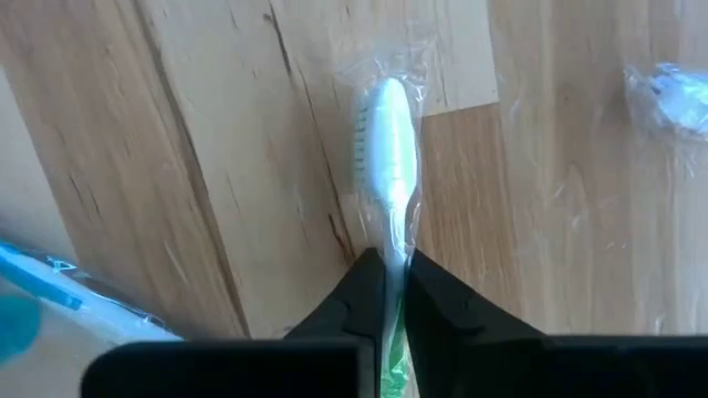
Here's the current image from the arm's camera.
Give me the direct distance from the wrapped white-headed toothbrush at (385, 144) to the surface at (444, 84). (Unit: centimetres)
2.2 centimetres
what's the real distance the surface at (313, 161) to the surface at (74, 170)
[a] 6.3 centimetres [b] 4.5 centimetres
a
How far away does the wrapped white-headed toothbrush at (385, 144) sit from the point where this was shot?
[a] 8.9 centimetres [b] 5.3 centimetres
a
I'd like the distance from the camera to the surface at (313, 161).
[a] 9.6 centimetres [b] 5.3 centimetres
a
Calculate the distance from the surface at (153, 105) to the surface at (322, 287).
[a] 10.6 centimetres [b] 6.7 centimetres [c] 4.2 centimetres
b
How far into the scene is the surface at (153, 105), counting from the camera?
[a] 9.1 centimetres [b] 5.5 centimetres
a
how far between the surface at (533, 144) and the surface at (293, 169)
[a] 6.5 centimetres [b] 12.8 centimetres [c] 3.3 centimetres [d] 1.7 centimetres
a
